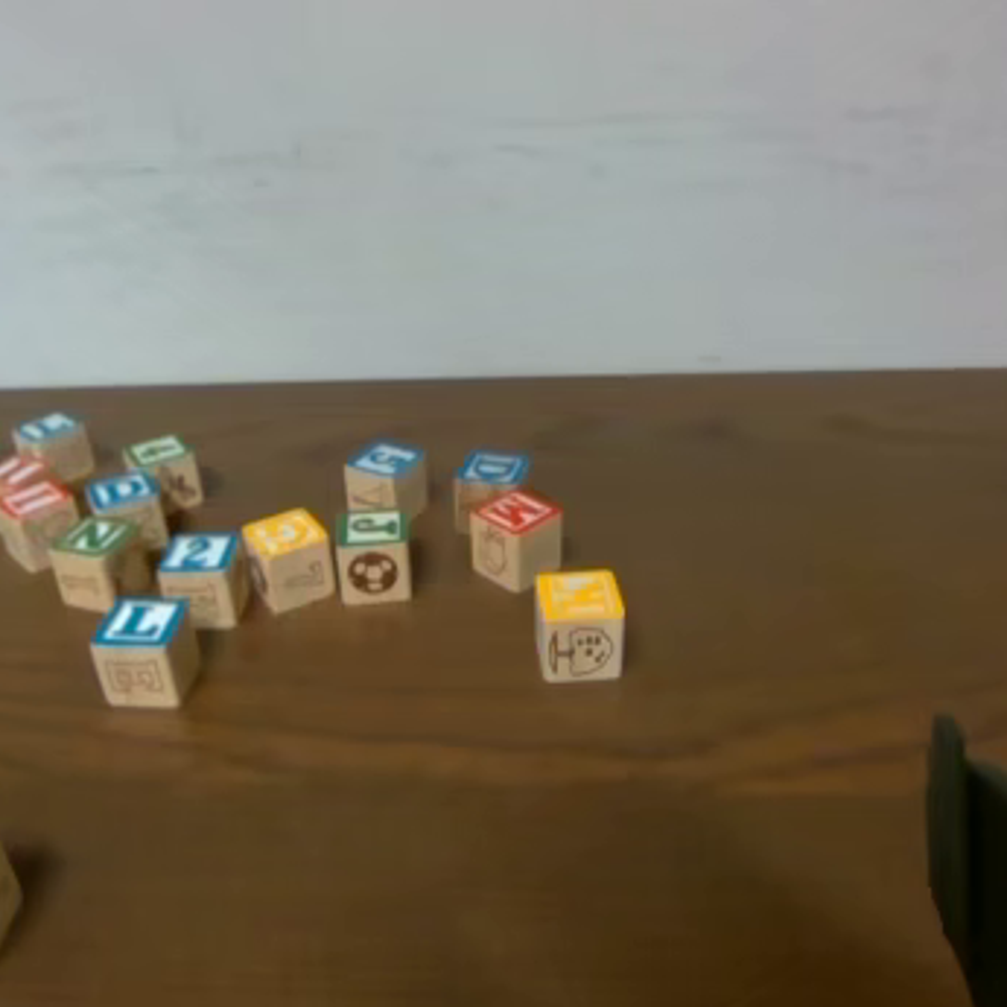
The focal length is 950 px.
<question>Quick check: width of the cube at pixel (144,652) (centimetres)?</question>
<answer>about 3.7 cm</answer>
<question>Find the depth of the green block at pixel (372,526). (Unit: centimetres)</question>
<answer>about 40.7 cm</answer>
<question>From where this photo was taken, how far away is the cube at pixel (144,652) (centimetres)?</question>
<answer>about 34.7 cm</answer>
